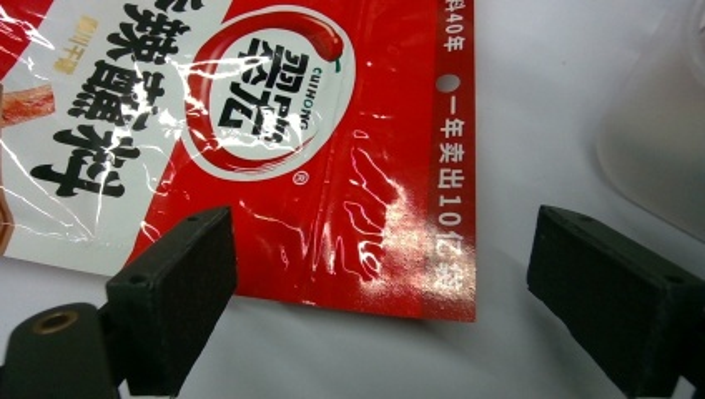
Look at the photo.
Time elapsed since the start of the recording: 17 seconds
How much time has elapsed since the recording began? A total of 17 seconds has elapsed since the recording began.
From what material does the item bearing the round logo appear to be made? It appears to be made of a glossy, flexible plastic film.
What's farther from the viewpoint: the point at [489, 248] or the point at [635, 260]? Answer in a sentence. For the point at [489, 248] versus the point at [635, 260], the deeper object is the point at [489, 248].
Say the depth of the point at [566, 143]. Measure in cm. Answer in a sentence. From the viewpoint of this photo, the point at [566, 143] is 13 cm away.
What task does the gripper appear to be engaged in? The open gripper appears to be positioned near the packet, possibly in order to grasp it.
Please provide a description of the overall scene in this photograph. A glossy, predominantly red packet printed with Chinese characters and a round logo lies on a pale surface. Two black gripper fingers extend into the view from the lower left and lower right. A translucent, whitish object with a rounded edge is partly visible at the upper right.
